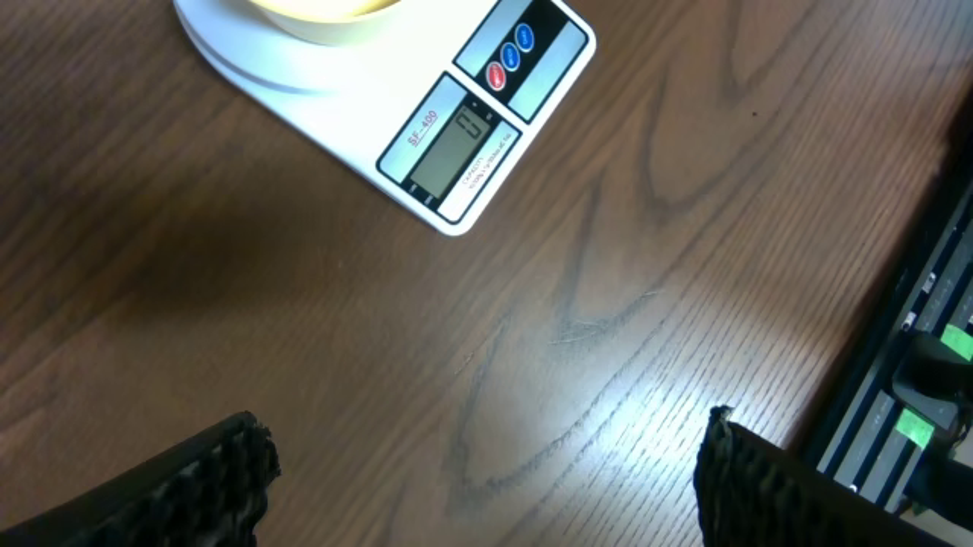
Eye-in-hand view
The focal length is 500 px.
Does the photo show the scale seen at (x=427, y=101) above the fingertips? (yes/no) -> yes
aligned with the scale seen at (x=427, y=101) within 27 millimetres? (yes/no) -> no
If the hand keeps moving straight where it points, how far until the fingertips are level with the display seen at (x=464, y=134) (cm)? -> 21 centimetres
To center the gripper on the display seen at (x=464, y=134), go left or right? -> left
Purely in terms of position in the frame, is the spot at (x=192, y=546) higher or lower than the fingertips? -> lower
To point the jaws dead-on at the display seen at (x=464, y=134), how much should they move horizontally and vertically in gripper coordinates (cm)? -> 1 centimetre left, then 2 centimetres up
